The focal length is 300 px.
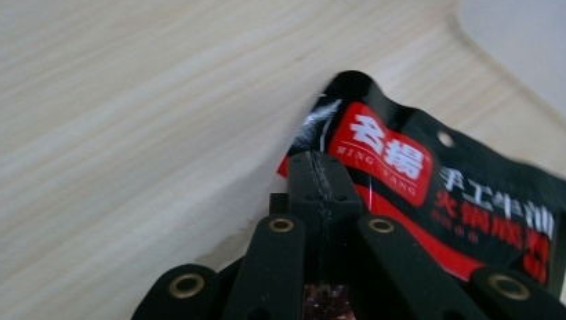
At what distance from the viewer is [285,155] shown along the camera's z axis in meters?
0.133

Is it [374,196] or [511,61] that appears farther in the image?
[511,61]

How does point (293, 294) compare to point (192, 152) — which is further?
point (192, 152)

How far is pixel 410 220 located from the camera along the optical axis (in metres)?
0.095

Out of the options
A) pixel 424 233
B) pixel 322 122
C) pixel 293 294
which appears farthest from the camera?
pixel 322 122

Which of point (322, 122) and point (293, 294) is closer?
point (293, 294)

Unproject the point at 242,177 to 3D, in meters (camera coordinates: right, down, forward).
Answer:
(-0.018, 0.007, 0.130)

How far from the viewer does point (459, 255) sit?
0.311 feet

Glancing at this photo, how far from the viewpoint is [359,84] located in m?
0.125

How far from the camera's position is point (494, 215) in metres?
0.099

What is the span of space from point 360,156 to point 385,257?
4.4 cm

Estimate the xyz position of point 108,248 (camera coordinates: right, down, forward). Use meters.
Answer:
(-0.069, 0.035, 0.119)

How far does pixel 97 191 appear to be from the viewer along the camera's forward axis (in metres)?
0.127

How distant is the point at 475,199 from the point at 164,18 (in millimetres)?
169

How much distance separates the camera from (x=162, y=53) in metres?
0.153

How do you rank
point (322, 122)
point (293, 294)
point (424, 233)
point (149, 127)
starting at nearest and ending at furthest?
point (293, 294) → point (424, 233) → point (322, 122) → point (149, 127)

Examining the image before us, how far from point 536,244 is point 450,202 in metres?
0.031

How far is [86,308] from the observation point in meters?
0.111

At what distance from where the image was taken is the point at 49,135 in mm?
136

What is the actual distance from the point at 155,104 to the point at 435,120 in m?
0.126

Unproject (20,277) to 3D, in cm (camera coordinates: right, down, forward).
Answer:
(-10.0, 4.5, 11.5)

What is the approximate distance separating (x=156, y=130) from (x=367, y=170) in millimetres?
96

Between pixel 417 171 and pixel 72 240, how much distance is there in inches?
5.30
